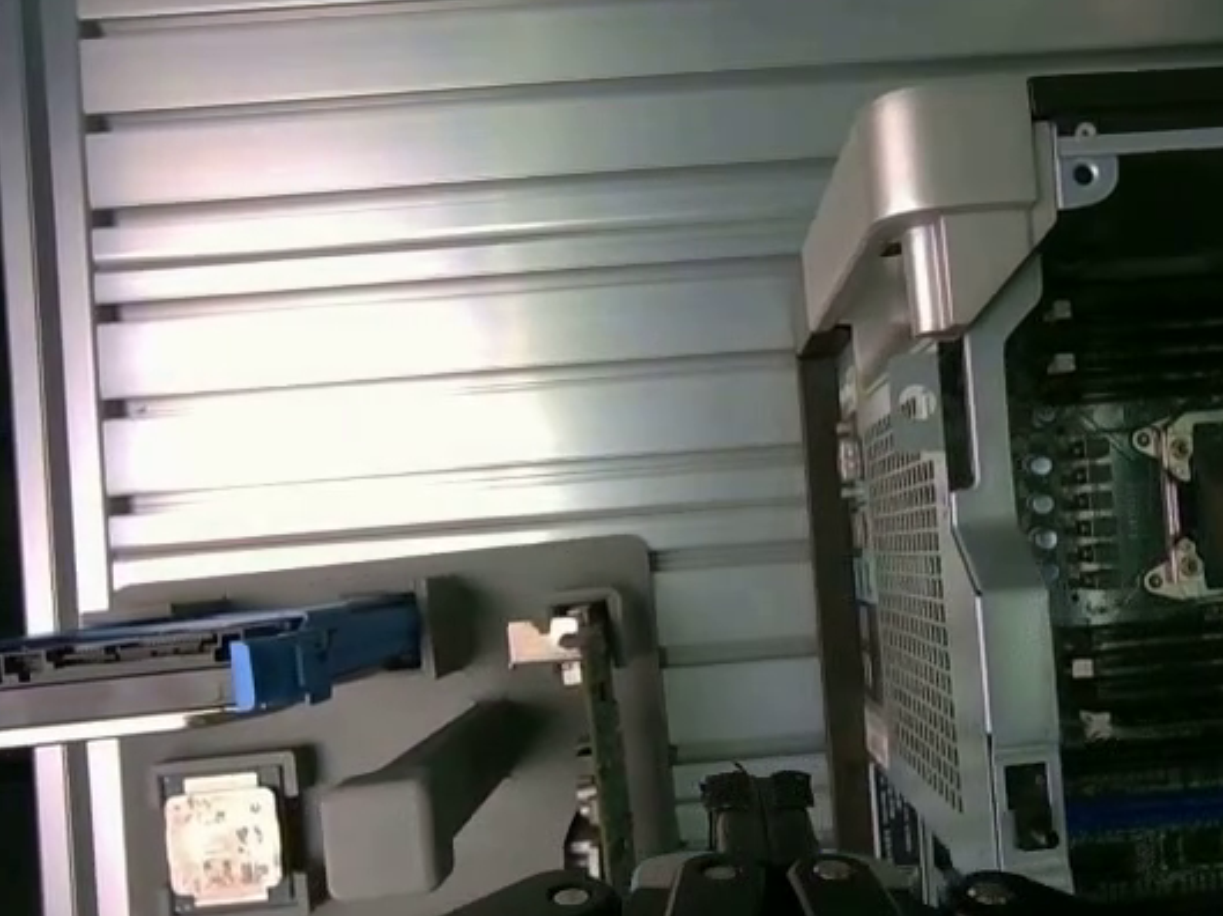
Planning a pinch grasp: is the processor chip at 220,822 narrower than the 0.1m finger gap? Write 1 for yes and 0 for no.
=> 1
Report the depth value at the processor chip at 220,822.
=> The depth at the processor chip at 220,822 is 0.346m.
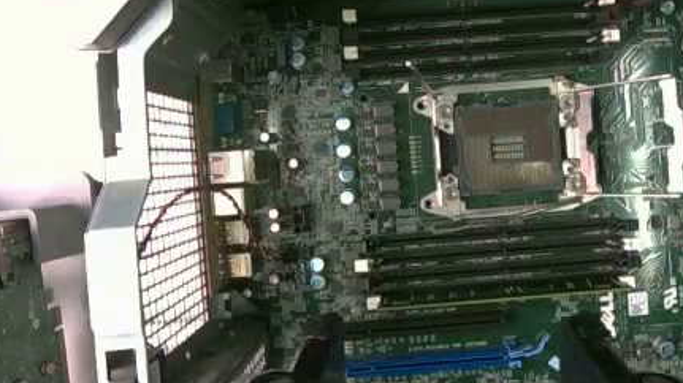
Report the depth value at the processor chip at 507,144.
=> The depth at the processor chip at 507,144 is 0.354m.
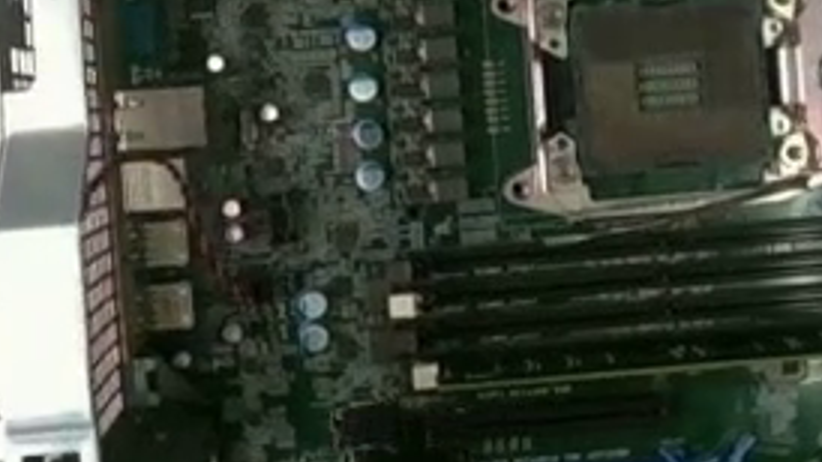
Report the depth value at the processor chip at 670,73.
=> The depth at the processor chip at 670,73 is 0.355m.
